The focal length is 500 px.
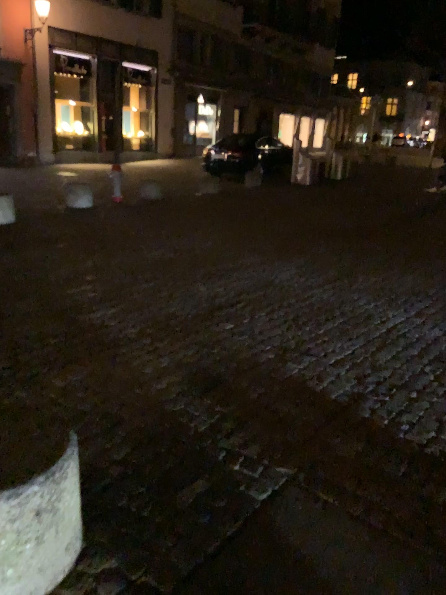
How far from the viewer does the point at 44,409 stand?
194 centimetres

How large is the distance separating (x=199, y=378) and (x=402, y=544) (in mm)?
1392

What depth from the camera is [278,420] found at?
97.0 inches

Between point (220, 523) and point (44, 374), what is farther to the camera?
point (44, 374)

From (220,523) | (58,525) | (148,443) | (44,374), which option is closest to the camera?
(58,525)

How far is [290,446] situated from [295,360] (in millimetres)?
907

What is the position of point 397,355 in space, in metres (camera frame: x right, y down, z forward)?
(1.14, 0.42, 3.24)

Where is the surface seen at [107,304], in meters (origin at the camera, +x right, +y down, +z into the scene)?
(-0.91, 0.11, 3.94)

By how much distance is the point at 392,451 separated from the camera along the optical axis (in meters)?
2.27

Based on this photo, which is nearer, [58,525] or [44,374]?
[58,525]

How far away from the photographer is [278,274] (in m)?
4.91

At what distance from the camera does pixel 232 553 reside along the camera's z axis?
1687mm

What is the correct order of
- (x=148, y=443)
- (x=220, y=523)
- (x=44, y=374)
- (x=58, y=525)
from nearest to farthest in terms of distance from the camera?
(x=58, y=525) → (x=220, y=523) → (x=148, y=443) → (x=44, y=374)

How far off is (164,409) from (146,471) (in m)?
0.50

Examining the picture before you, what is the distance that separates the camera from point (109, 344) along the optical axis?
3234mm

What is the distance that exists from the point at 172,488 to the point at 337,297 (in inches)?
108

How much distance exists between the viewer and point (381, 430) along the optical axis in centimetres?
242

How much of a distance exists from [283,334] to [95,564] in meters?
2.14

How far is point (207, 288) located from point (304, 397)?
75.4 inches

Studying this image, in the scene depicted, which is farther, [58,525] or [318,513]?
[318,513]

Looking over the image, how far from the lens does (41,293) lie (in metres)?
4.13

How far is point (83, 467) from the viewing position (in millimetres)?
2053

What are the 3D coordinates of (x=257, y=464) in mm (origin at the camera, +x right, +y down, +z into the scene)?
(153, 742, 2131)
